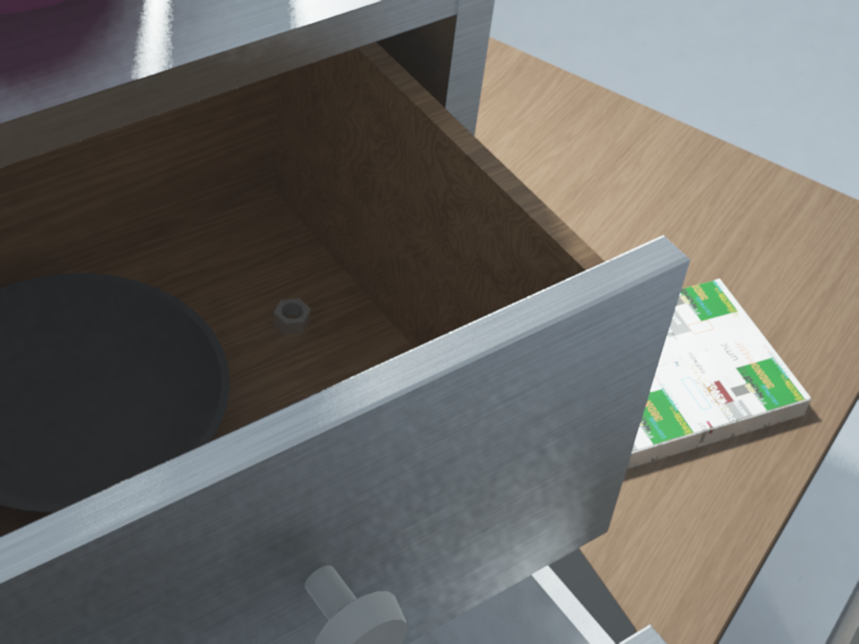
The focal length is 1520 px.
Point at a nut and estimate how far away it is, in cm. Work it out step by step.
Pixel: (292, 309)
Endpoints: (274, 316), (310, 316)
Size in pixels = 310 − 274 = 36 px
Real size ≈ 1.4 cm
Depth = focal length × real size / size in pixels = 1520 × 1.4 / 36 = 59.1 cm
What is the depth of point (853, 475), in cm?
220.5
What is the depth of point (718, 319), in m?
1.30
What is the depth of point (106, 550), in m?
0.37
